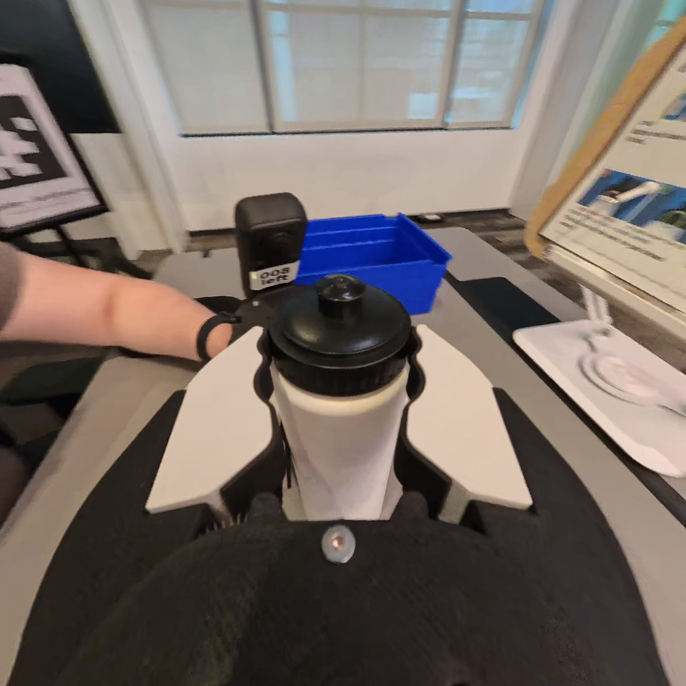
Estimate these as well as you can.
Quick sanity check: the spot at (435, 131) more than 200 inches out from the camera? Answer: no
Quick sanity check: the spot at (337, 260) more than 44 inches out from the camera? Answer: no
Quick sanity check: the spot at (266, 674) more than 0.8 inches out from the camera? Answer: yes
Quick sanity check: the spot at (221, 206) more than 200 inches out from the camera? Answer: no
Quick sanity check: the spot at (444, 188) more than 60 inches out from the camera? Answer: yes
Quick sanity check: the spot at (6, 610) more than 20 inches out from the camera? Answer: no
